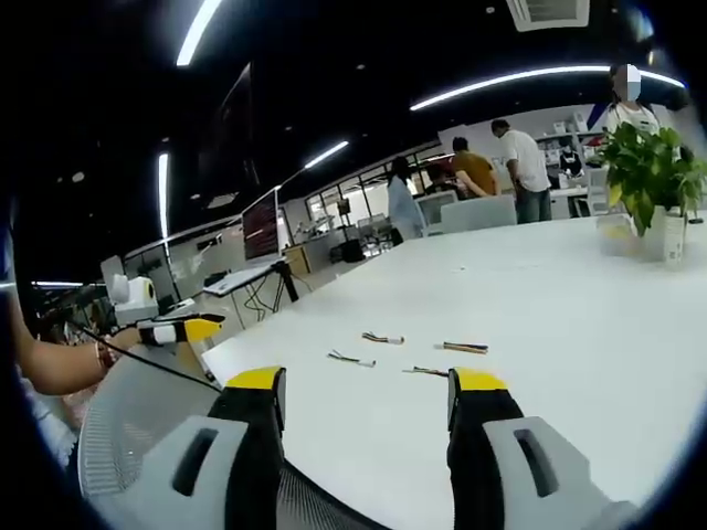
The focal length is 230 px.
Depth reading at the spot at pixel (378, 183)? 5.65 meters
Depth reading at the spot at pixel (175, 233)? 4.60 meters
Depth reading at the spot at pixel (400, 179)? 2.87 meters
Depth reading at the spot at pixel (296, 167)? 5.01 meters
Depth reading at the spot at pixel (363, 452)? 0.18 meters
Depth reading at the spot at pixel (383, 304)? 0.54 meters
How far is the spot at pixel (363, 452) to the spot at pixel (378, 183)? 5.96 meters
